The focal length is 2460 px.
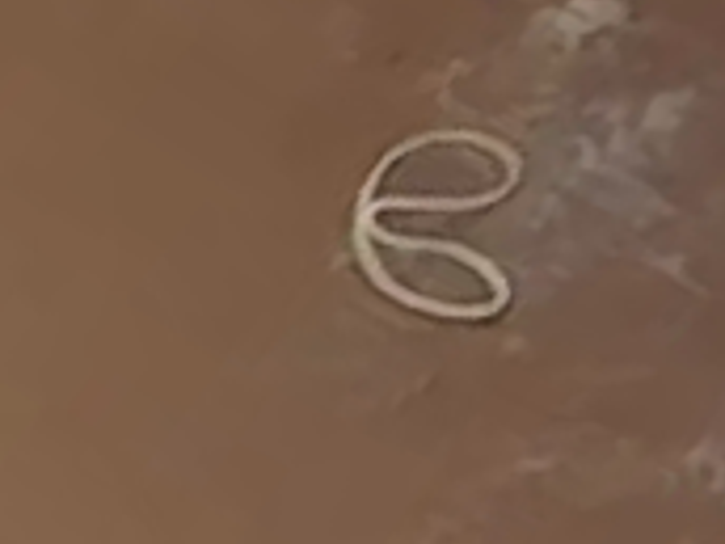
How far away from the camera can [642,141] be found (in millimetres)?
692

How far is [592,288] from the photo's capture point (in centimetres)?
65.4

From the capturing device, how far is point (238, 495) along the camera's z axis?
608mm

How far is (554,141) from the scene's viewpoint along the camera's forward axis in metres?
0.690

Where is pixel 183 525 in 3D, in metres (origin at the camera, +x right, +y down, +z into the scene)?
(-0.044, 0.062, 0.605)

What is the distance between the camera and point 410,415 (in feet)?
2.018

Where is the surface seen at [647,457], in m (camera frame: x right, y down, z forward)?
(0.071, 0.047, 0.618)

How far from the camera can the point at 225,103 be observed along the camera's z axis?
2.351 feet

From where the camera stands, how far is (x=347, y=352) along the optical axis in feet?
2.090

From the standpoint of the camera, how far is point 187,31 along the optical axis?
2.427 ft

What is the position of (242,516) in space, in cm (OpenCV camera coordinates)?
(-3.0, 6.0, 60.5)

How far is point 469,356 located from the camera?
2.083ft

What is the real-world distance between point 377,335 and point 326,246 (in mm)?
36
